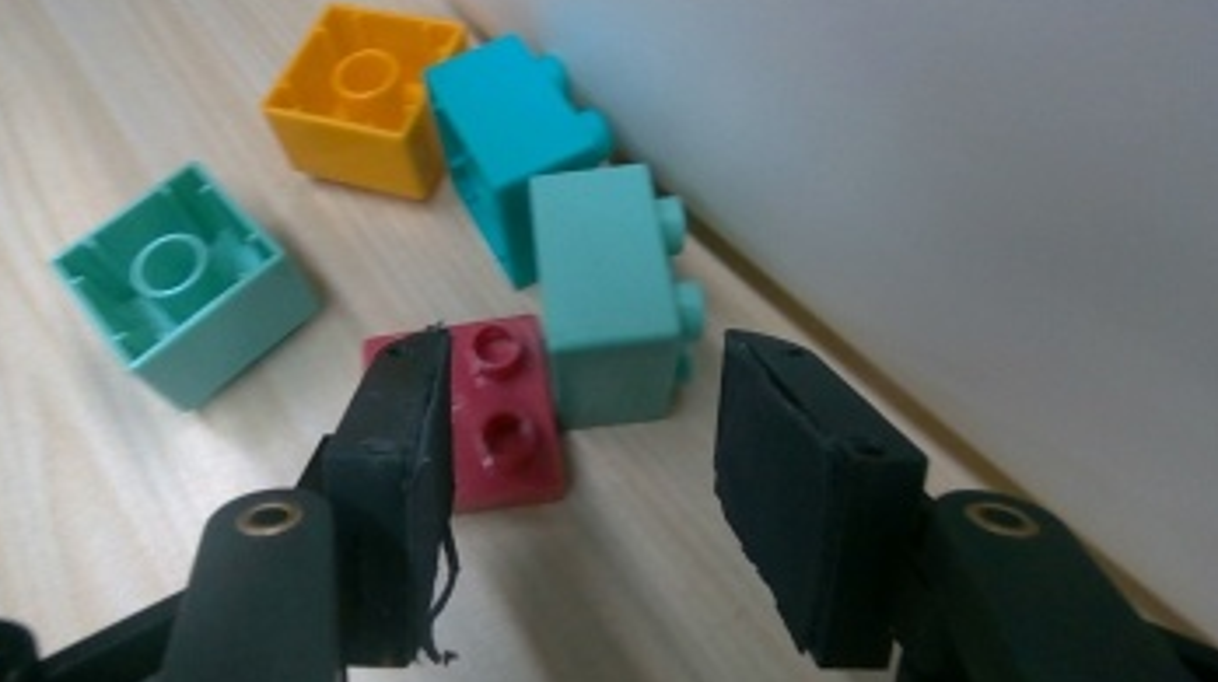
Tip to tip, the teal-green brick at (x=621, y=313) measures about 4 cm.
The teal-green brick at (x=621, y=313) is at a depth of 11 cm.
Side to side, the width of the teal-green brick at (x=621, y=313) is about 2 cm.
